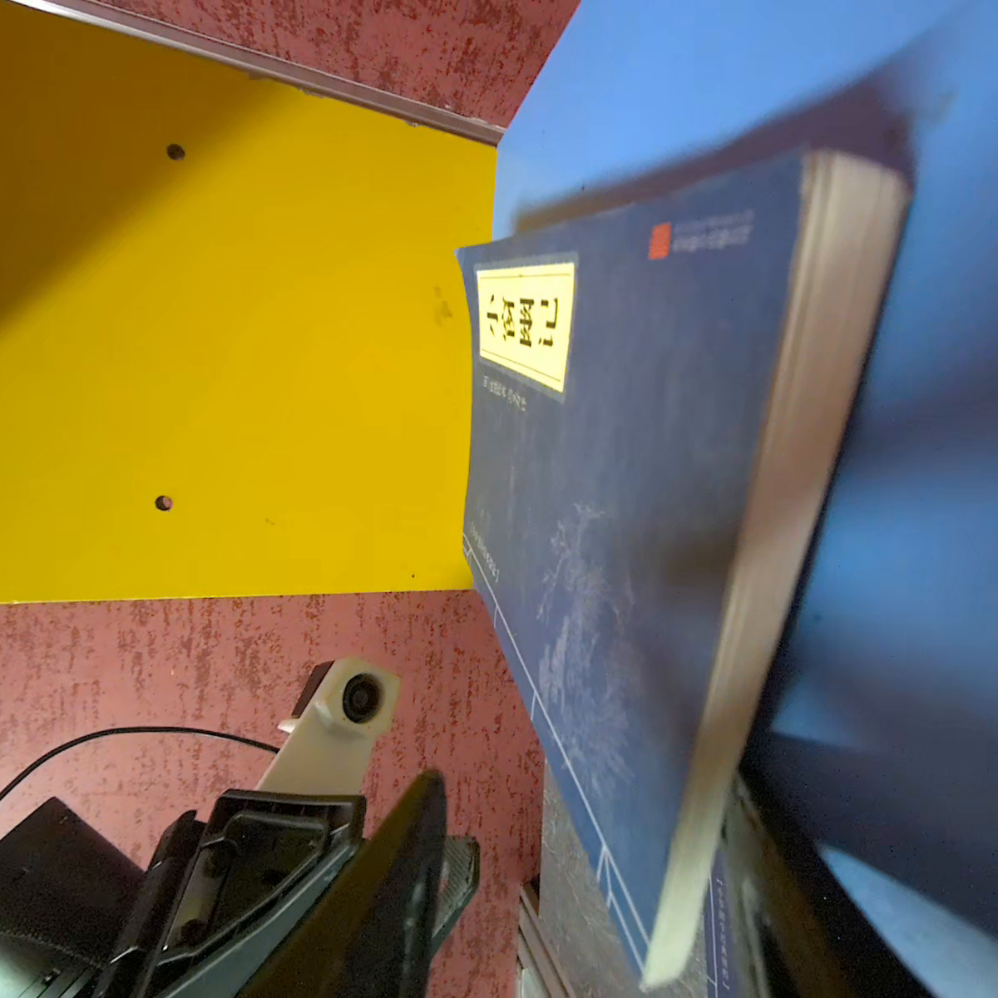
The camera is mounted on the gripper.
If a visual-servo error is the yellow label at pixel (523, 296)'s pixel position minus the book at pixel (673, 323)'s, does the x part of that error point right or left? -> left
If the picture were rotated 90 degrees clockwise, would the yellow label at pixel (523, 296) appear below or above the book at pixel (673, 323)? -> above
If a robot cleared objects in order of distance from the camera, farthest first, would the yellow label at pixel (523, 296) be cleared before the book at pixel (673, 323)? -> yes
